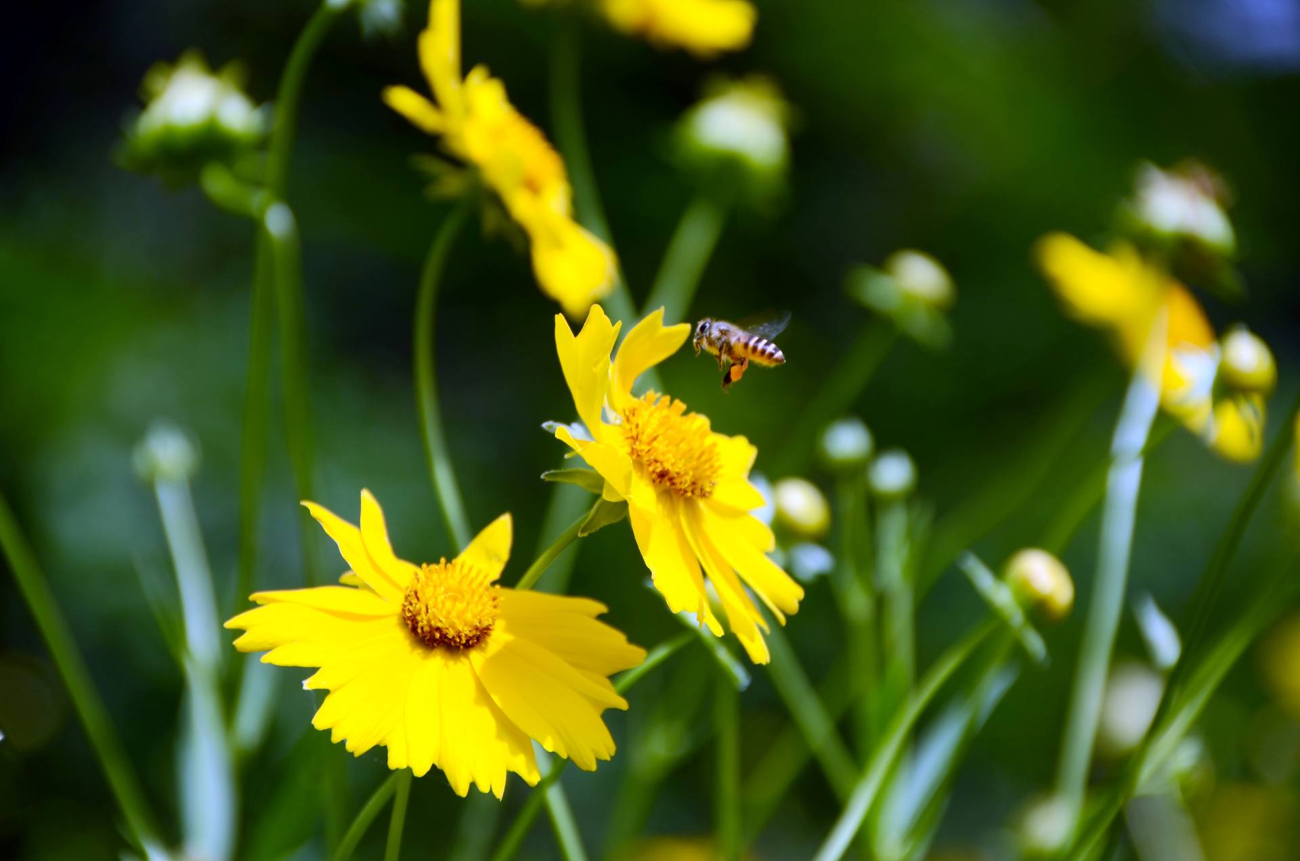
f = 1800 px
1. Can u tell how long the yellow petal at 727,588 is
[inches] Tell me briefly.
My estimate is 0.8 inches.
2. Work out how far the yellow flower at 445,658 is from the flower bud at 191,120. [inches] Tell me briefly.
Approximately 3.5 inches.
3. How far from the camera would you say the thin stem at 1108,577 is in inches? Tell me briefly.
Looks like 10.5 inches.
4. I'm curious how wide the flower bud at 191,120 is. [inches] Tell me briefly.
Roughly 0.7 inches.
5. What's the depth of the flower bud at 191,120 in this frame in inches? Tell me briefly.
It's 9.6 inches away.
